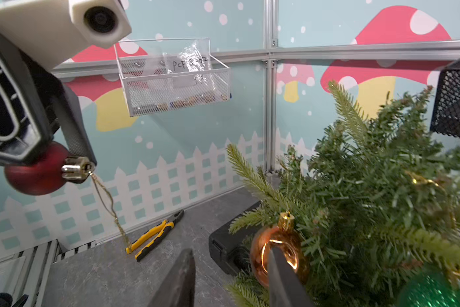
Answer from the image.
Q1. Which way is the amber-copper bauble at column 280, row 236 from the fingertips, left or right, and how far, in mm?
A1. right 35 mm

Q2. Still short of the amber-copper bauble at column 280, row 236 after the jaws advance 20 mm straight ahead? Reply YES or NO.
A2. YES

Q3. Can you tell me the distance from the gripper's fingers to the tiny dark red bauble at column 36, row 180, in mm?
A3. 106 mm

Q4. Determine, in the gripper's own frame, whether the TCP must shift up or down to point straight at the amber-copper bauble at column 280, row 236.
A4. down

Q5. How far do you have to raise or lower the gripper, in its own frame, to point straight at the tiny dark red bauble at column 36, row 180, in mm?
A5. up 21 mm

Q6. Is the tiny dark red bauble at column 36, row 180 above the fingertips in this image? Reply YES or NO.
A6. YES

